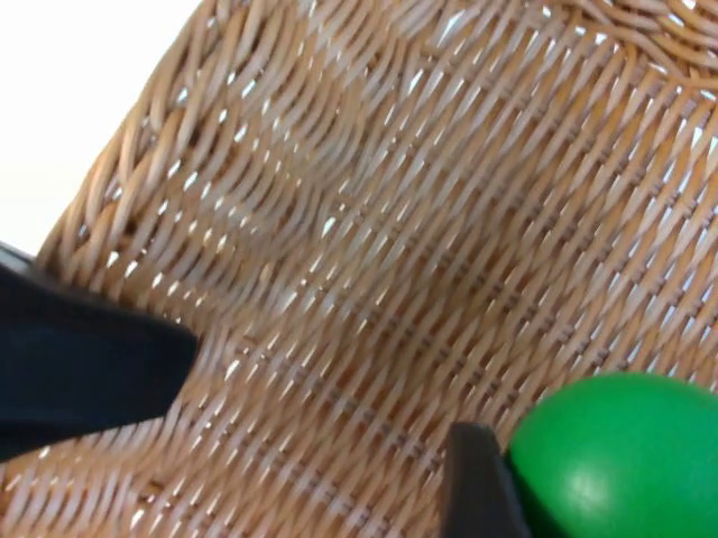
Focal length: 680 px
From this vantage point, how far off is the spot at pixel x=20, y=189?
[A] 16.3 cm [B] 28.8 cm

B

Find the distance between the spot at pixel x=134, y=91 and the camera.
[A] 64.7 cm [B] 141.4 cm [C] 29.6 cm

C

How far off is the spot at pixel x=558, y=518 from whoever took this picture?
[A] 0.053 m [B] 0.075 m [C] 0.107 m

C

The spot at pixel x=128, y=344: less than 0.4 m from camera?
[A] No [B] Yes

B

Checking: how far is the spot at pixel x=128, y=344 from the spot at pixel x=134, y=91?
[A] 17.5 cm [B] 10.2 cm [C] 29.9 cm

A

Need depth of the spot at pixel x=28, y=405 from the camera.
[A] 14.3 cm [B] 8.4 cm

A

